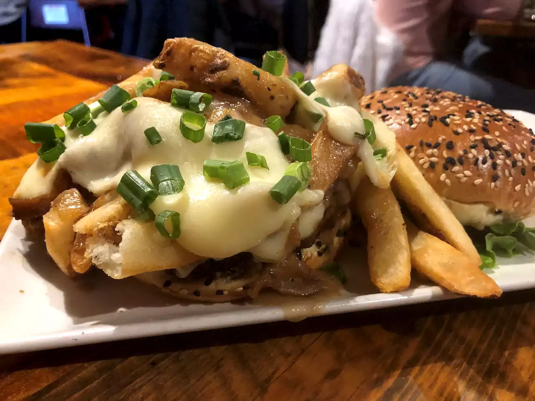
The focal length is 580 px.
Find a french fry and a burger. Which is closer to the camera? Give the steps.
French fry: at (431, 205), depth: about 23.2 cm
Burger: at (205, 177), depth: about 19.6 cm
Depths: 19.6 < 23.2
Closer to the camera: burger
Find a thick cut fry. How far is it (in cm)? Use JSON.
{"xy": [225, 76], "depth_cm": 22.0}
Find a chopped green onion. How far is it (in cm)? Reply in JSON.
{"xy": [227, 172], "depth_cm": 19.2}
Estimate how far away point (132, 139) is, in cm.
20.6
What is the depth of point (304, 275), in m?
0.215
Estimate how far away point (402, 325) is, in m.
0.218
